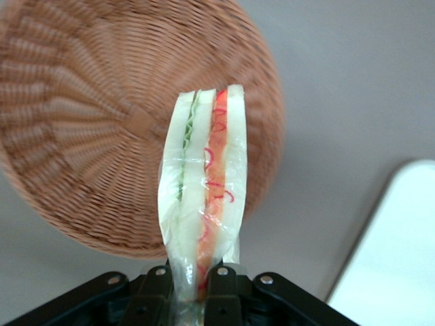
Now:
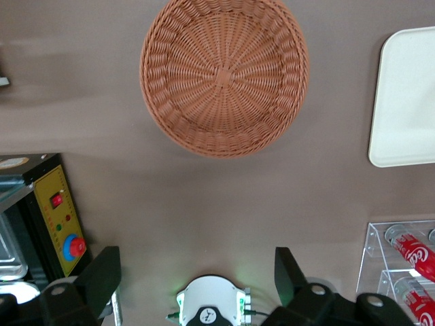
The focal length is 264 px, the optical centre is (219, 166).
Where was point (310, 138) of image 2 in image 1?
[250, 257]
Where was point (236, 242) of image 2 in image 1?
out of view
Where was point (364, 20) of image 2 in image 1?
[384, 124]
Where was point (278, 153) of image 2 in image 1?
hidden
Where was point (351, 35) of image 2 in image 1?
[358, 137]
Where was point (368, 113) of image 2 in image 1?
[343, 253]
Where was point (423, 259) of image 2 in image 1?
out of view
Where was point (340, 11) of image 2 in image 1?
[355, 96]
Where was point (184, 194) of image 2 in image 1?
[37, 266]
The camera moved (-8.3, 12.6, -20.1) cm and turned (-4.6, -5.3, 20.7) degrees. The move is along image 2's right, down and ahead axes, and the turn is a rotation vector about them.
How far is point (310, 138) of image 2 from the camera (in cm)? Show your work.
In image 1: (250, 257)
Lens distortion: small
Corrected for the turn = (250, 257) rotated by (4.6, 5.3, -20.7) degrees = (300, 215)
Parallax in y = 215 - 138 = 77 px
Pixels from centre = 215 - 166 = 49 px
Depth = (focal length × move down - pixels from centre × move ahead) / parallax = (264 × 12.6 - 49 × (-20.1)) / 77 = (3326.4 - (-984.9)) / 77 = 4311.3 / 77 = 56.0 cm
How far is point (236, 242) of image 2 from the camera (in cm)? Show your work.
In image 1: out of view, so can't triangulate
Depth by eye ≈ 66.2 cm
